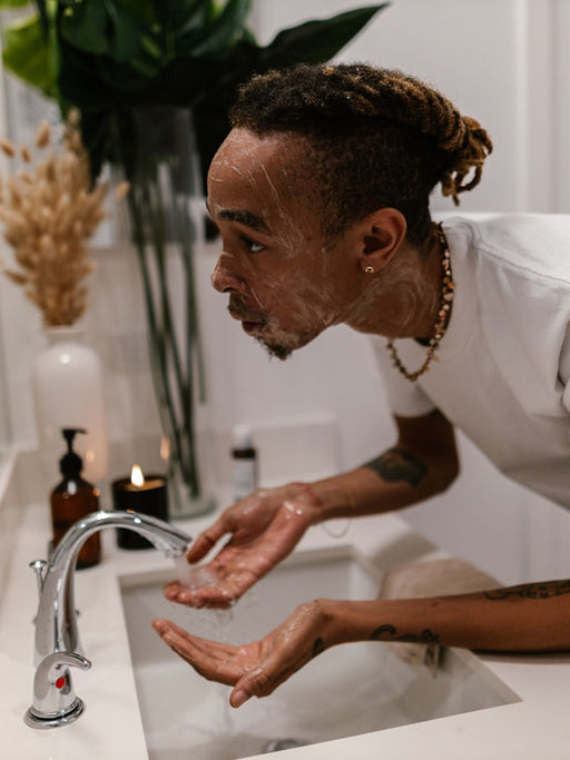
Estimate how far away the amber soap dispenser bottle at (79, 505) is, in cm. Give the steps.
Opposite edges: (75, 427), (79, 569)
Physical span ≈ 19.4 cm
Apparent span = √((79 - 75)² + (569 - 427)²) = 142 px
Focal length ≈ 790 px
Distance from the camera = focal length × physical span / apparent span = 790 × 19.4 / 142 = 107.9 cm
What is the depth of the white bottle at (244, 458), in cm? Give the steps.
Opposite edges: (240, 425), (243, 497)
Physical span ≈ 11.9 cm
Apparent span = √((243 - 240)² + (497 - 425)²) = 72 px
Distance from the camera = focal length × physical span / apparent span = 790 × 11.9 / 72 = 130.6 cm
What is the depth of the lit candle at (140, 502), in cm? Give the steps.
Opposite edges: (135, 466), (135, 550)
Physical span ≈ 12.2 cm
Apparent span = 550 - 466 = 84 px
Distance from the camera = focal length × physical span / apparent span = 790 × 12.2 / 84 = 114.7 cm
